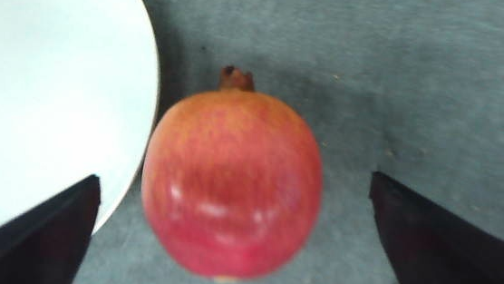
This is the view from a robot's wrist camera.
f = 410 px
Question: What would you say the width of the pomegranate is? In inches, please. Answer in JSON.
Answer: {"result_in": 2.9}

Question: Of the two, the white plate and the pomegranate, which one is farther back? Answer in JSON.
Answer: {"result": "white plate"}

